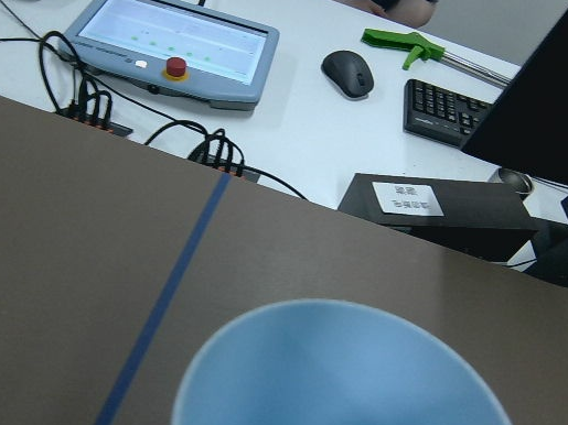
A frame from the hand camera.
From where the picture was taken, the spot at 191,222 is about 45.7 centimetres away.
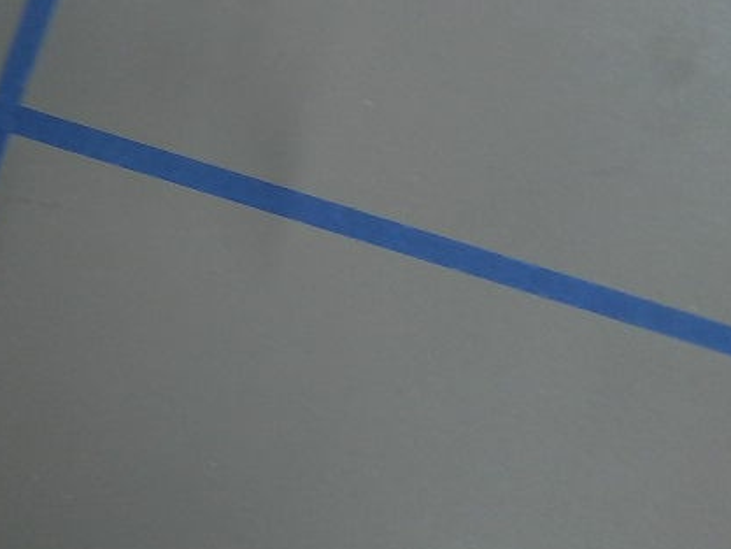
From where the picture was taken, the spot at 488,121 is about 29.1 centimetres away.
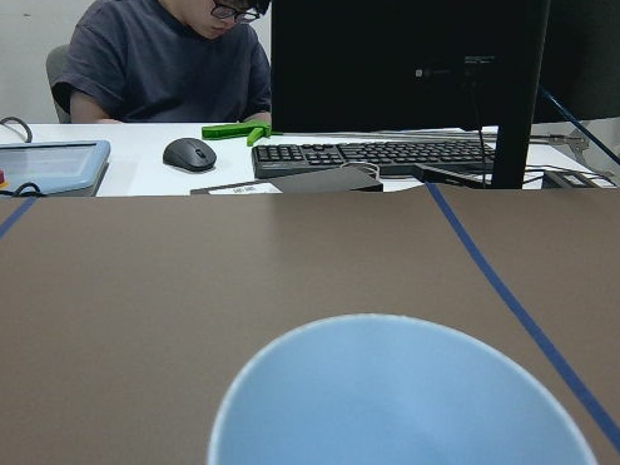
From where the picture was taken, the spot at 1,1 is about 219.3 centimetres away.
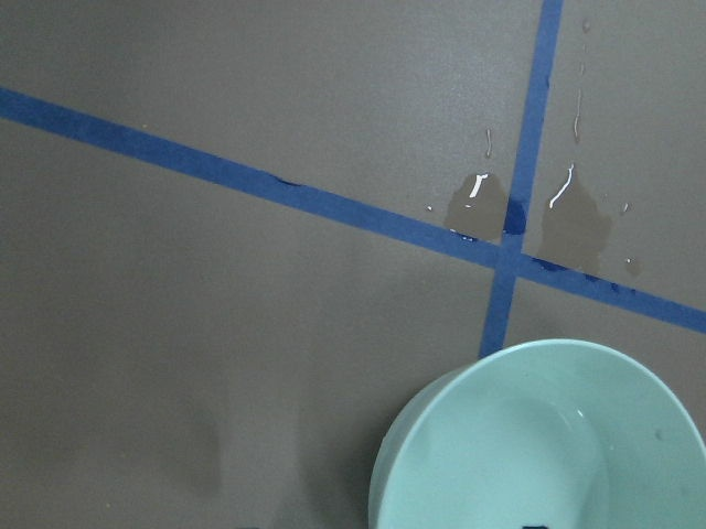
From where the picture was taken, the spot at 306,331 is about 18.6 centimetres away.
